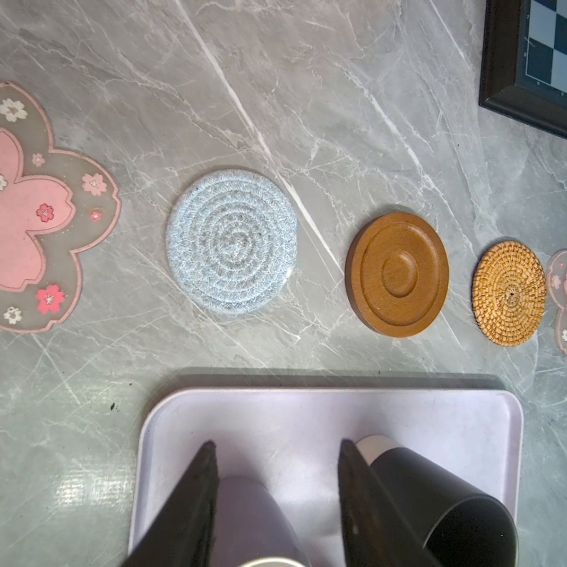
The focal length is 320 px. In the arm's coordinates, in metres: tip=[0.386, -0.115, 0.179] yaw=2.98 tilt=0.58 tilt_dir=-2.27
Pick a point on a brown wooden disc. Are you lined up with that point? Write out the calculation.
Brown wooden disc: at (397, 274)
Going straight down, the gripper lands at: (208, 354)
Error right in the picture: about 0.175 m
Error up in the picture: about 0.059 m
Picture right, in the arm's axes = (cos(yaw), sin(yaw)) = (cos(2.98), sin(2.98)) = (-0.987, 0.161)
Picture up, in the arm's axes = (-sin(yaw), cos(yaw)) = (-0.161, -0.987)
Move = error right * picture right + error up * picture up = 0.175 * (-0.987, 0.161) + 0.059 * (-0.161, -0.987) = (-0.182, -0.030) m
Goal = tip + move = (0.386, -0.115) + (-0.182, -0.030) = (0.204, -0.145) m
Distance to move = sqrt((-0.182)^2 + (-0.030)^2) = 0.184 m
Lined up (within 0.02 m)? 0.184 >= 0.02, so no
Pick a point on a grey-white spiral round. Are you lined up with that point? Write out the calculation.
Grey-white spiral round: at (231, 242)
Going straight down, the gripper lands at: (208, 354)
Error right in the picture: about 0.016 m
Error up in the picture: about 0.082 m
Picture right, in the arm's axes = (cos(yaw), sin(yaw)) = (cos(2.98), sin(2.98)) = (-0.987, 0.161)
Picture up, in the arm's axes = (-sin(yaw), cos(yaw)) = (-0.161, -0.987)
Move = error right * picture right + error up * picture up = 0.016 * (-0.987, 0.161) + 0.082 * (-0.161, -0.987) = (-0.029, -0.078) m
Goal = tip + move = (0.386, -0.115) + (-0.029, -0.078) = (0.357, -0.193) m
Distance to move = sqrt((-0.029)^2 + (-0.078)^2) = 0.083 m
Lined up (within 0.02 m)? 0.083 >= 0.02, so no
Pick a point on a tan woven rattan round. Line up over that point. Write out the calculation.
Tan woven rattan round: at (510, 293)
Going straight down, the gripper lands at: (208, 354)
Error right in the picture: about 0.323 m
Error up in the picture: about 0.040 m
Picture right, in the arm's axes = (cos(yaw), sin(yaw)) = (cos(2.98), sin(2.98)) = (-0.987, 0.161)
Picture up, in the arm's axes = (-sin(yaw), cos(yaw)) = (-0.161, -0.987)
Move = error right * picture right + error up * picture up = 0.323 * (-0.987, 0.161) + 0.040 * (-0.161, -0.987) = (-0.325, 0.013) m
Goal = tip + move = (0.386, -0.115) + (-0.325, 0.013) = (0.061, -0.102) m
Distance to move = sqrt((-0.325)^2 + 0.013^2) = 0.325 m
Lined up to begin with (within 0.02 m)? 0.325 >= 0.02, so no
